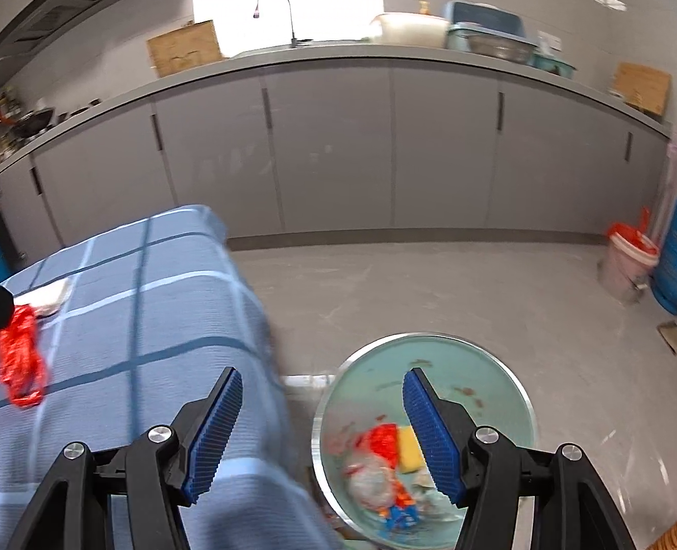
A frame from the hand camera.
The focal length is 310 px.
Q: Along the viewing direction, how far away is point (381, 480) in cm?
A: Approx. 32.3 centimetres.
Q: Not the pixel distance, the real one: how far is point (117, 190) from point (232, 30) in cm?
A: Approx. 99.5 centimetres.
Q: Camera-to-point (232, 30) range in cm?
A: Approx. 119.2 centimetres.
Q: What distance separates point (381, 480) from point (274, 268) in cm?
A: Approx. 96.9 centimetres.
Q: How far does the camera sit from point (329, 269) in cm?
A: Approx. 117.5 centimetres.
Q: Camera distance of point (356, 142) in cm?
A: Approx. 104.3 centimetres.
Q: Find out if point (274, 268) is farther than 53 centimetres from the camera
A: Yes.
